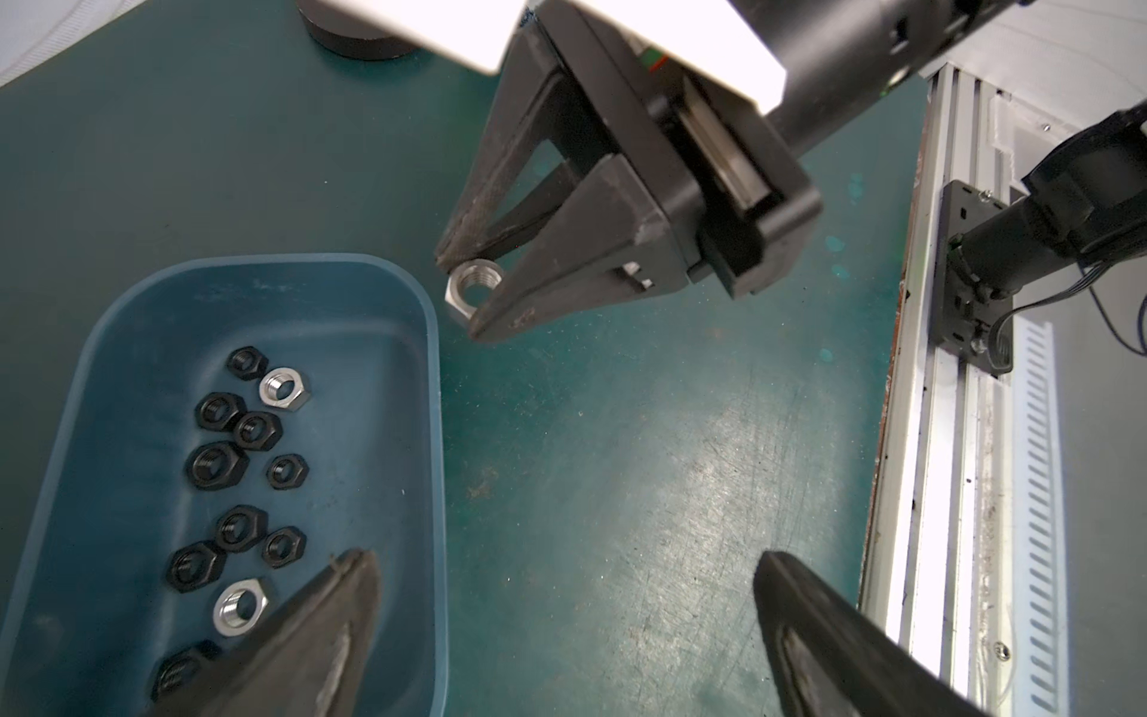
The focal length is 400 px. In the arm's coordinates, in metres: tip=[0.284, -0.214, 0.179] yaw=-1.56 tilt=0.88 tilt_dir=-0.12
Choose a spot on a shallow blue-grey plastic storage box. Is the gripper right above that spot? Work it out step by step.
Shallow blue-grey plastic storage box: at (336, 315)
Where the gripper would land: (526, 547)
Gap right in the picture ≈ -0.130 m
Gap up in the picture ≈ 0.132 m
Picture right, in the arm's axes = (cos(yaw), sin(yaw)) = (cos(-1.56), sin(-1.56)) = (0.011, -1.000)
Picture up, in the arm's axes = (-sin(yaw), cos(yaw)) = (1.000, 0.011)
Move = gap right * picture right + gap up * picture up = -0.130 * (0.011, -1.000) + 0.132 * (1.000, 0.011) = (0.131, 0.131) m
Target = tip + move = (0.284, -0.214) + (0.131, 0.131) = (0.415, -0.083) m
Length of the move = sqrt(0.131^2 + 0.131^2) = 0.185 m
Lined up (within 0.02 m)? 0.185 >= 0.02, so no
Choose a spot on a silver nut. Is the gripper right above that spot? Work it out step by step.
Silver nut: at (281, 377)
Where the gripper would land: (526, 547)
Gap right in the picture ≈ -0.155 m
Gap up in the picture ≈ 0.093 m
Picture right, in the arm's axes = (cos(yaw), sin(yaw)) = (cos(-1.56), sin(-1.56)) = (0.011, -1.000)
Picture up, in the arm's axes = (-sin(yaw), cos(yaw)) = (1.000, 0.011)
Move = gap right * picture right + gap up * picture up = -0.155 * (0.011, -1.000) + 0.093 * (1.000, 0.011) = (0.091, 0.156) m
Target = tip + move = (0.284, -0.214) + (0.091, 0.156) = (0.375, -0.058) m
Length of the move = sqrt(0.091^2 + 0.156^2) = 0.181 m
Lined up (within 0.02 m)? 0.181 >= 0.02, so no
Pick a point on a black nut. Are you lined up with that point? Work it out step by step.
Black nut: at (241, 529)
Where the gripper would land: (526, 547)
Gap right in the picture ≈ -0.160 m
Gap up in the picture ≈ 0.011 m
Picture right, in the arm's axes = (cos(yaw), sin(yaw)) = (cos(-1.56), sin(-1.56)) = (0.011, -1.000)
Picture up, in the arm's axes = (-sin(yaw), cos(yaw)) = (1.000, 0.011)
Move = gap right * picture right + gap up * picture up = -0.160 * (0.011, -1.000) + 0.011 * (1.000, 0.011) = (0.009, 0.160) m
Target = tip + move = (0.284, -0.214) + (0.009, 0.160) = (0.293, -0.054) m
Length of the move = sqrt(0.009^2 + 0.160^2) = 0.160 m
Lined up (within 0.02 m)? 0.160 >= 0.02, so no
